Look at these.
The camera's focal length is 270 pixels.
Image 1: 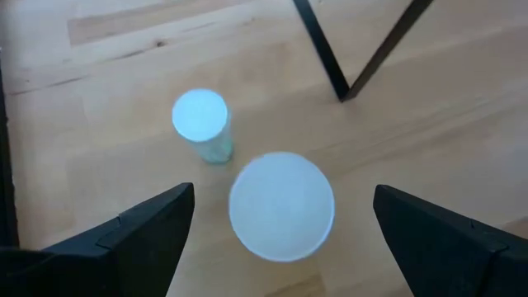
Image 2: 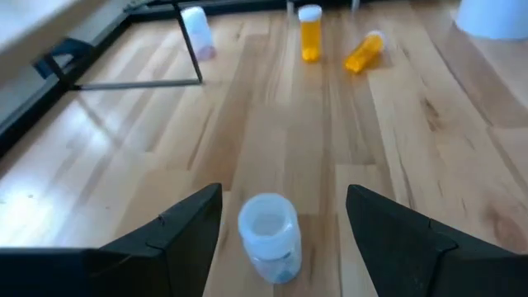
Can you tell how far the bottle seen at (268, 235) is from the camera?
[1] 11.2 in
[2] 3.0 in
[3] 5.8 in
3
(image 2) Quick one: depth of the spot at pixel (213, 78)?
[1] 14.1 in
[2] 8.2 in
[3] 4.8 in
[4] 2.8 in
1
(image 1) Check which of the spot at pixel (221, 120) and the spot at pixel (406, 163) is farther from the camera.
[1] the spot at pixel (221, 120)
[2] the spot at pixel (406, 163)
2
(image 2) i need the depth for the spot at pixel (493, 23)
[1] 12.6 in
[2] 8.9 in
1
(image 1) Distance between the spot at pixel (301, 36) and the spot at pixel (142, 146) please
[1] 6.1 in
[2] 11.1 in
1
